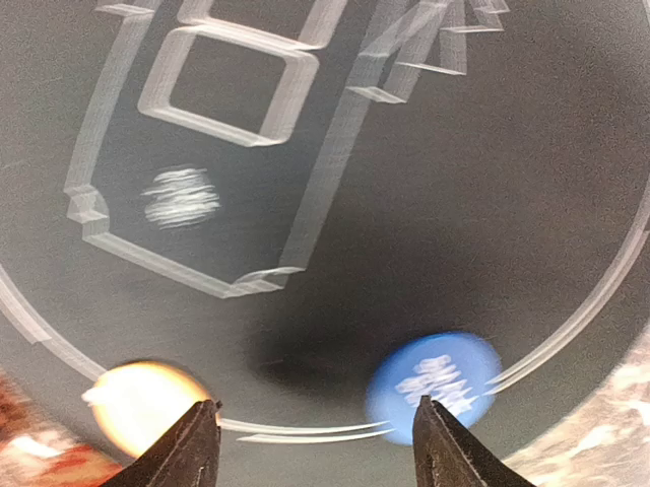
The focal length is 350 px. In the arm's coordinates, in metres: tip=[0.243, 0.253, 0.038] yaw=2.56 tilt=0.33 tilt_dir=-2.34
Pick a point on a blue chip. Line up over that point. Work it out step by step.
Blue chip: at (450, 367)
Spot straight below the gripper: (312, 378)
Error right in the image ≈ 0.050 m
Error up in the image ≈ 0.003 m
Image right, in the arm's axes = (cos(yaw), sin(yaw)) = (cos(2.56), sin(2.56)) = (-0.836, 0.549)
Image up, in the arm's axes = (-sin(yaw), cos(yaw)) = (-0.549, -0.836)
Move = error right × image right + error up × image up = 0.050 × (-0.836, 0.549) + 0.003 × (-0.549, -0.836) = (-0.043, 0.025) m
Target = tip + move = (0.243, 0.253) + (-0.043, 0.025) = (0.200, 0.278) m
Length of the move = √((-0.043)² + 0.025²) = 0.050 m
Lined up before the move (within 0.02 m)? 0.050 ≥ 0.02, so no
